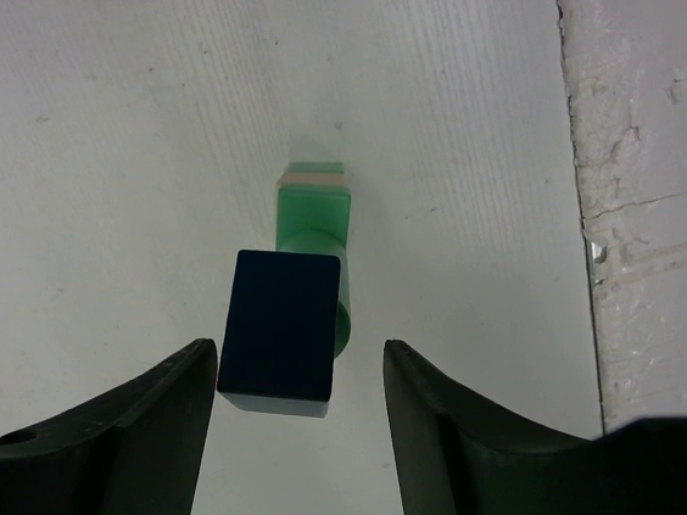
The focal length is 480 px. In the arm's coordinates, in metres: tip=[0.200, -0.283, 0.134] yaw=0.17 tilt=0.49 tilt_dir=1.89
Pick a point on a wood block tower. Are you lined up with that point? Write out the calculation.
Wood block tower: at (313, 227)
Spot straight below the gripper: (294, 374)
Gap right in the picture ≈ 0.001 m
Gap up in the picture ≈ 0.034 m
Picture right, in the arm's axes = (cos(yaw), sin(yaw)) = (cos(0.17), sin(0.17)) = (0.986, 0.169)
Picture up, in the arm's axes = (-sin(yaw), cos(yaw)) = (-0.169, 0.986)
Move = gap right × picture right + gap up × picture up = 0.001 × (0.986, 0.169) + 0.034 × (-0.169, 0.986) = (-0.005, 0.034) m
New position = tip + move = (0.200, -0.283) + (-0.005, 0.034) = (0.195, -0.249) m
Length of the move = √((-0.005)² + 0.034²) = 0.034 m
Lined up (within 0.02 m)? 0.034 ≥ 0.02, so no
